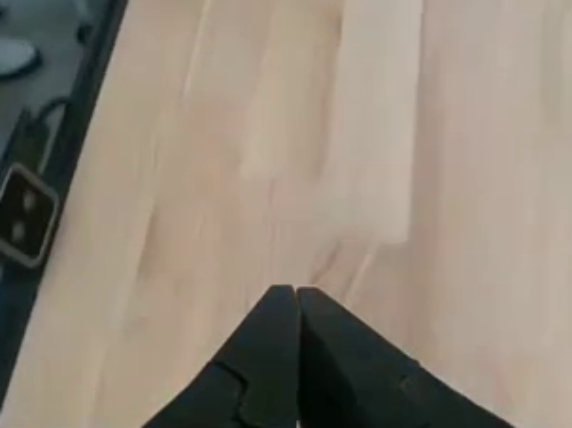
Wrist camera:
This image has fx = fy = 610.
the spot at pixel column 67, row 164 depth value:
35.7 cm.
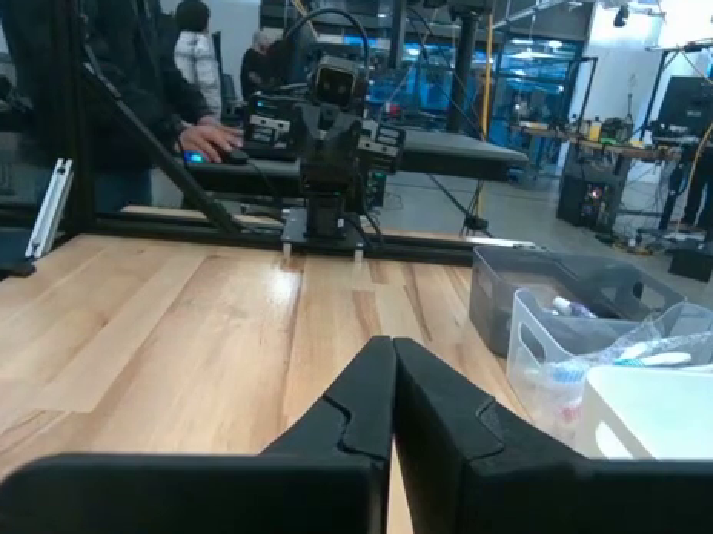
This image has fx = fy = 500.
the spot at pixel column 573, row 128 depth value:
489.5 cm.
